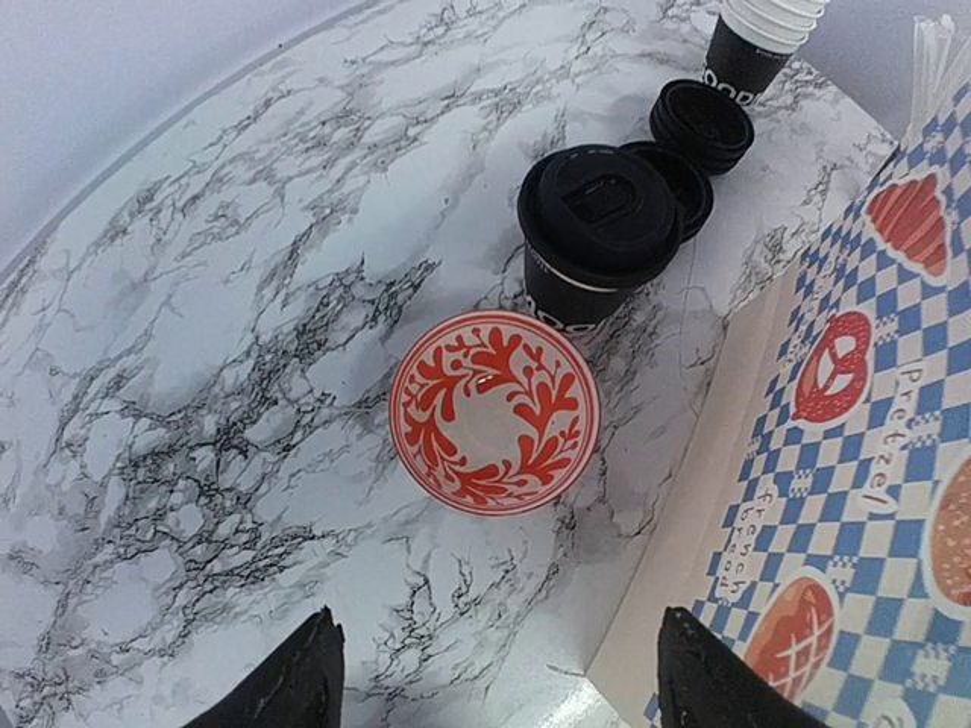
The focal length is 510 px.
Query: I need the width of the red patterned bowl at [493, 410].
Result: Around 11.4 cm across.
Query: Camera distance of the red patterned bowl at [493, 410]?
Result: About 32.0 cm from the camera.
